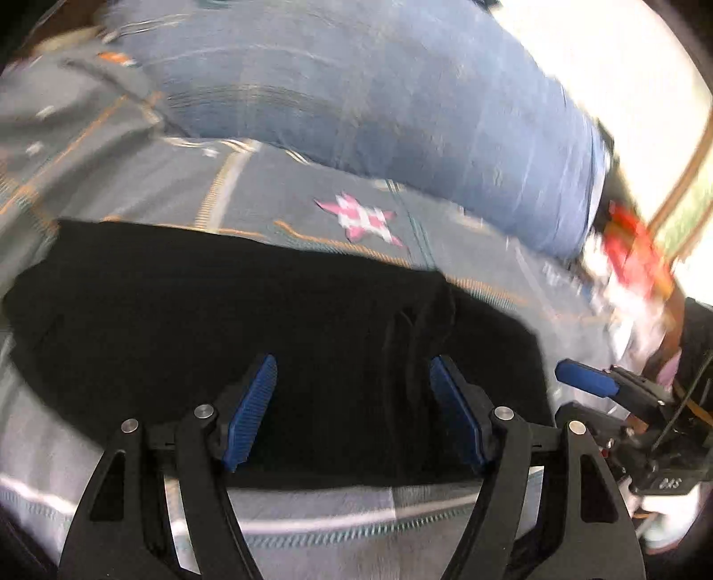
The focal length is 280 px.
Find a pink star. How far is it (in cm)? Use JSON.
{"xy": [357, 219], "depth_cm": 28.9}
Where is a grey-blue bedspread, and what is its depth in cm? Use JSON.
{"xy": [250, 188], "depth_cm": 25.6}
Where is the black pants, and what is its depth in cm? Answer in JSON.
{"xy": [268, 312], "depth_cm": 15.4}
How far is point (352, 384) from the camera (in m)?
0.148
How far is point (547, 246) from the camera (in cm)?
61.6
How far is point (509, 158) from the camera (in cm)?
44.7
